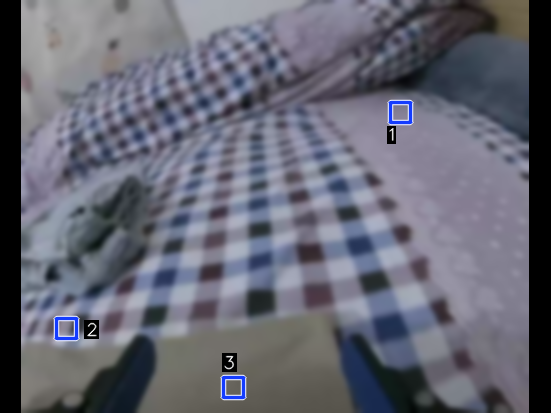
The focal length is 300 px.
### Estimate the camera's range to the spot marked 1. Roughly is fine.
Roughly 56 cm.

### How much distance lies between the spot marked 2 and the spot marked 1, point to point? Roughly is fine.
About 67 cm apart.

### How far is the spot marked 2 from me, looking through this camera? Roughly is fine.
About 24 cm from the camera.

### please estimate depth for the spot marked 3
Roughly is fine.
16 cm.

